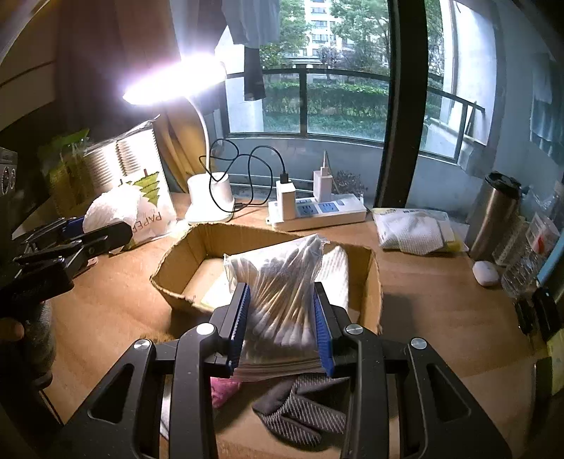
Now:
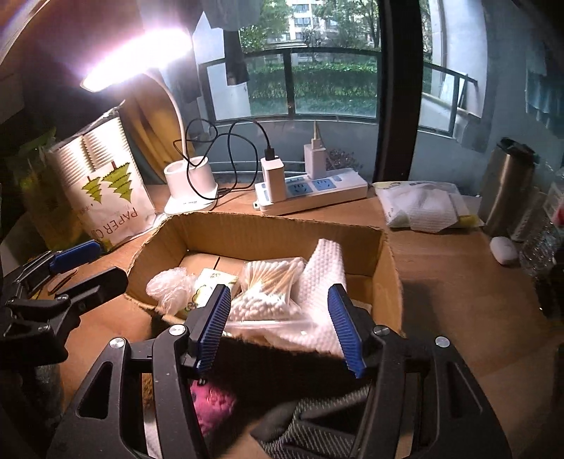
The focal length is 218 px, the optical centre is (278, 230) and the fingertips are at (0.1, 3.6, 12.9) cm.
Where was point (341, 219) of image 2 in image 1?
[340, 238]
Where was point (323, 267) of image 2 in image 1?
[323, 277]
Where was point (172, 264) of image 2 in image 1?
[194, 265]
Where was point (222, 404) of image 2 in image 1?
[233, 379]
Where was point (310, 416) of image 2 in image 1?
[304, 391]
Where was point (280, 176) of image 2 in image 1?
[292, 198]
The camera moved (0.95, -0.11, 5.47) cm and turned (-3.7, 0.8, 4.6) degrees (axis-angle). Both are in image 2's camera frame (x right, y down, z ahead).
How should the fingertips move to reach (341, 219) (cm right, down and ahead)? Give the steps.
Match in image 1: (340, 238)
Lens distortion: small
Without the rotation = (340, 238) rotated by (3.7, -0.8, -4.6) degrees = (337, 219)
Disparity in x = 337 - 341 = -4 px, too small to triangulate
Depth ≈ 32.8 cm
Right of the camera ≈ 9.8 cm
Down from the camera ≈ -1.7 cm
Offset = (right, down, depth) - fingertips = (9.8, -1.7, 32.8) - (0.1, 3.6, 12.9) = (9.7, -5.3, 19.9) cm
Would the fingertips close on that exact spot? no
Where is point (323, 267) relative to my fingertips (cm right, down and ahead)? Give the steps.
Match in image 1: (323, 277)
Lens distortion: too large to triangulate
Depth ≈ 20.6 cm
Right of the camera ≈ 4.4 cm
Down from the camera ≈ 3.6 cm
Offset = (right, down, depth) - fingertips = (4.4, 3.6, 20.6) - (0.1, 3.6, 12.9) = (4.3, 0.0, 7.7) cm
Would the fingertips close on that exact spot? no
